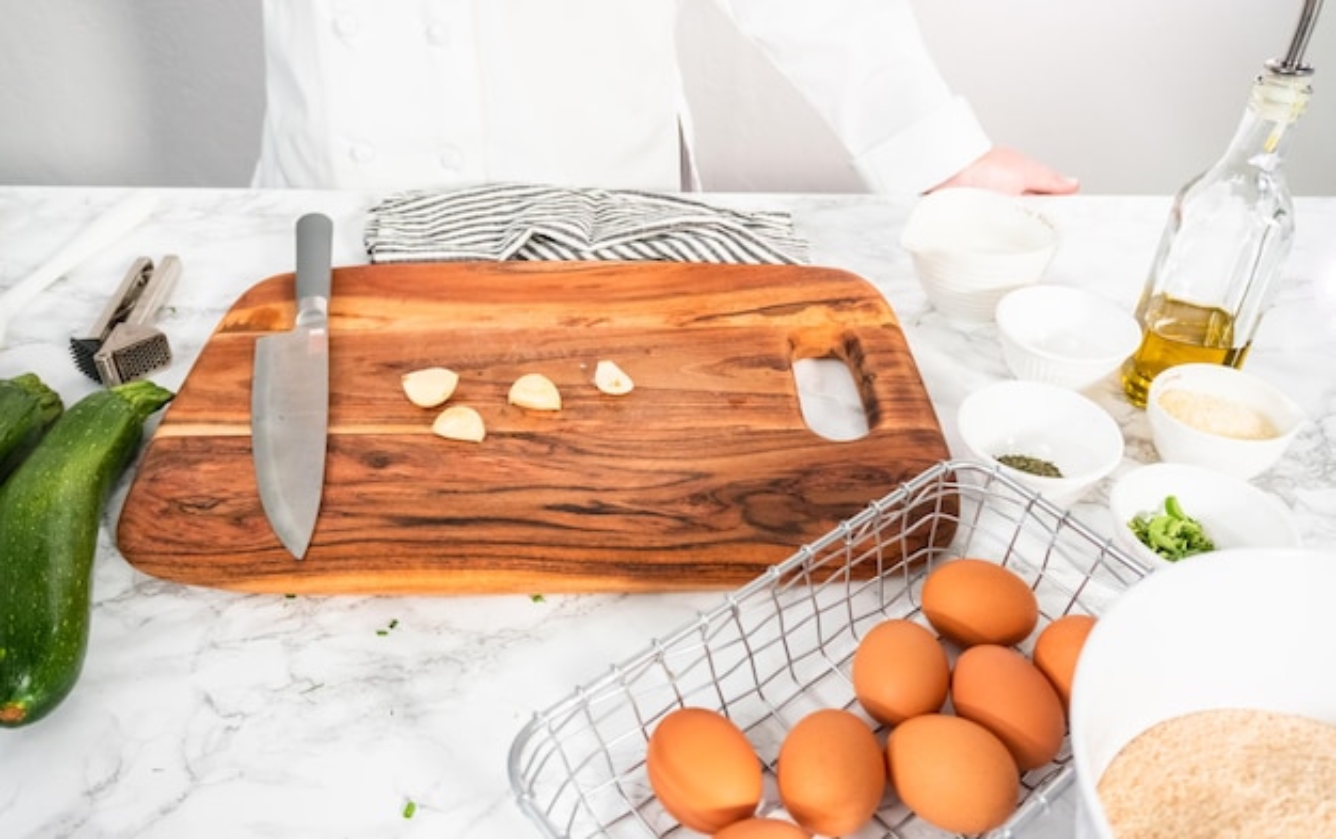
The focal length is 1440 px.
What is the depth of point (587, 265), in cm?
97.1
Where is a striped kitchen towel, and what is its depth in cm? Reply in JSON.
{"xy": [575, 227], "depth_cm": 100.8}
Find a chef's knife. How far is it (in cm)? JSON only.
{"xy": [297, 398], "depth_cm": 83.8}
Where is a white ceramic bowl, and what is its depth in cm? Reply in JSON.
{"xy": [1204, 504], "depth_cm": 77.9}
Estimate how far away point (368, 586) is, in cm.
75.7
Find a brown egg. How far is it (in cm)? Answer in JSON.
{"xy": [703, 769], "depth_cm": 62.1}
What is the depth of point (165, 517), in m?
0.767
